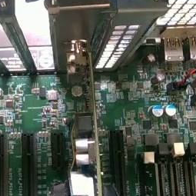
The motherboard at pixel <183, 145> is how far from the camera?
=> approximately 20.7 cm
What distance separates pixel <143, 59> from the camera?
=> approximately 22.8 cm
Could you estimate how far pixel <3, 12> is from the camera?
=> approximately 11.3 cm
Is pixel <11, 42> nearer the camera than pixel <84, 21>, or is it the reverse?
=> pixel <84, 21>
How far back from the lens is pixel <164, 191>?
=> approximately 21.6 cm
